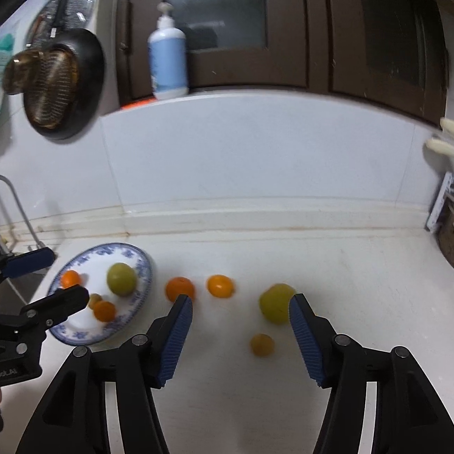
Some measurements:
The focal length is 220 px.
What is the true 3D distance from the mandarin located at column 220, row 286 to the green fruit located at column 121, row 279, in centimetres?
I'd say 13.9cm.

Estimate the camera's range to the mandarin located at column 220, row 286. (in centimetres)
26.7cm, roughly.

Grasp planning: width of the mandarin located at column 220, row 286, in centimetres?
Maybe 3.7cm.

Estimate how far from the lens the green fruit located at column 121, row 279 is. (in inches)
10.3in or so.

